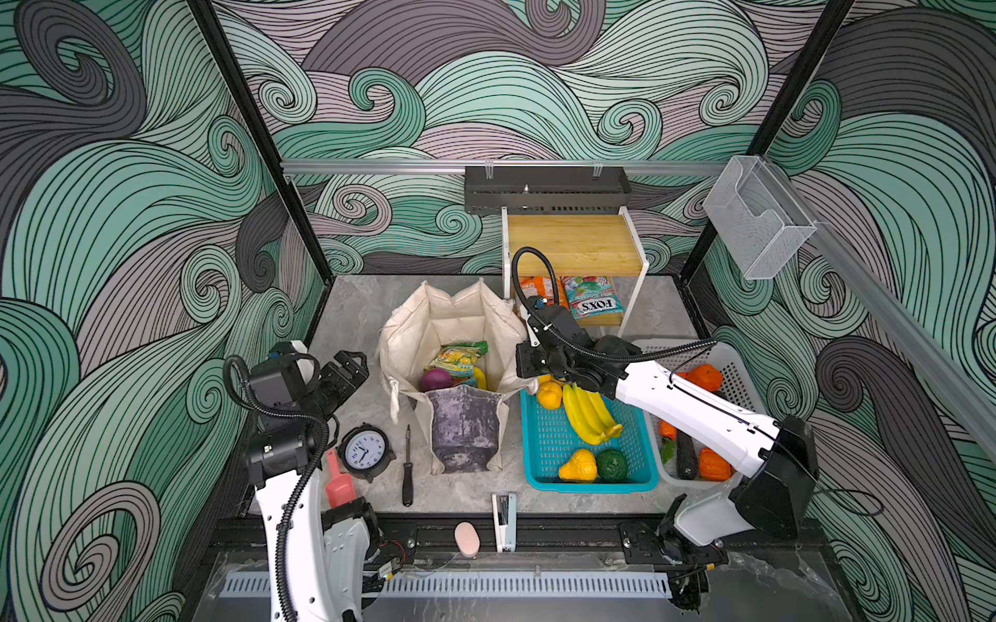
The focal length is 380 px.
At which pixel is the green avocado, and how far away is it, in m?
(611, 465), 0.798 m
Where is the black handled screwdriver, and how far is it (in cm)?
(408, 470), 83.6 cm
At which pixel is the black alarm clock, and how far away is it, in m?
(363, 450), 0.847 m
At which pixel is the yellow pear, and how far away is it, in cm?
(582, 466), 79.3 cm
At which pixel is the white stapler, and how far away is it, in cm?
(505, 506), 77.3 cm
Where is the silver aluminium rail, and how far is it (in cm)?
(701, 168), 96.5 cm
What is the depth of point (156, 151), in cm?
63.4
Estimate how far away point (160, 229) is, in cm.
64.8
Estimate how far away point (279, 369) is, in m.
0.503
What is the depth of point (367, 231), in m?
1.161
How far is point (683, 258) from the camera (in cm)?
122.3
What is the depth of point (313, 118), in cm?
89.2
